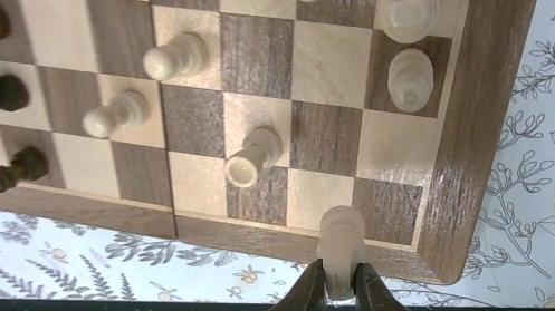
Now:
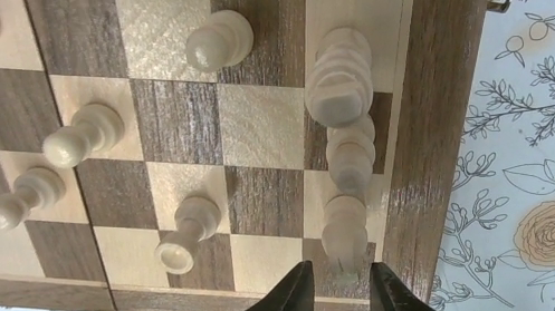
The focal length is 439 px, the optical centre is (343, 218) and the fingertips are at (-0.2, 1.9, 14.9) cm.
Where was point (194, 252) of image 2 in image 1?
[259, 171]
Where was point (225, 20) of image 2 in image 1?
out of view
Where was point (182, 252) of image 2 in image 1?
[248, 167]
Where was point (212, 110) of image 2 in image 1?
[287, 46]
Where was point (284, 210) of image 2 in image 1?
[340, 147]
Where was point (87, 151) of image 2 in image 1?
[178, 69]
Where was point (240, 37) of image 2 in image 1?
out of view
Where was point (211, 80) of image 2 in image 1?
[290, 16]
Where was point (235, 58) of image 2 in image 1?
out of view
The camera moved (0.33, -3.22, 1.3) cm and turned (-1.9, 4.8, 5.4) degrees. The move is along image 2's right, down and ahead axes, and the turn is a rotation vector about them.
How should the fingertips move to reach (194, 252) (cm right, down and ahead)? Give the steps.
In image 1: (259, 171)
Lens distortion: small
Corrected for the turn = (259, 171) rotated by (1.9, -4.8, -5.4) degrees = (215, 165)
Parallax in y = 165 - 252 = -87 px
Pixels from centre = 165 - 218 = -53 px
Depth = (focal length * move down - pixels from centre * move ahead) / parallax = (439 * (-3.22) - (-53) * 1.3) / (-87) = (-1413.58 - (-68.9)) / (-87) = -1344.68 / (-87) = 15.5 cm
Right of the camera = (x - centre x) * depth / focal length = (194 - 343) * 15.5 / 439 = -5.3 cm
Down from the camera = (y - centre y) * depth / focal length = (252 - 218) * 15.5 / 439 = 1.2 cm
Offset = (right, down, depth) - fingertips = (-5.3, 1.2, 15.5) - (-0.2, 1.9, 14.9) = (-5.1, -0.7, 0.6) cm
Between the fingers? no
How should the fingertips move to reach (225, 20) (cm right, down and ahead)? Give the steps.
In image 1: out of view, so can't triangulate
Depth by eye ~ 13.1 cm
Right of the camera = (x - centre x) * depth / focal length = (225 - 343) * 13.1 / 439 = -3.5 cm
Down from the camera = (y - centre y) * depth / focal length = (20 - 218) * 13.1 / 439 = -5.9 cm
Offset = (right, down, depth) - fingertips = (-3.5, -5.9, 13.1) - (-0.2, 1.9, 14.9) = (-3.3, -7.8, -1.8) cm
Between the fingers? no
